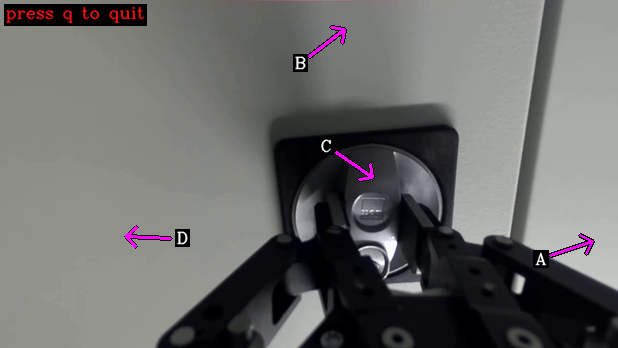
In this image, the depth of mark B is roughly 134 mm.
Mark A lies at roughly 170 mm from the camera.
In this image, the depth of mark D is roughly 166 mm.
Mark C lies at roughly 150 mm from the camera.
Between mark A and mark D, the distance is 238 mm.
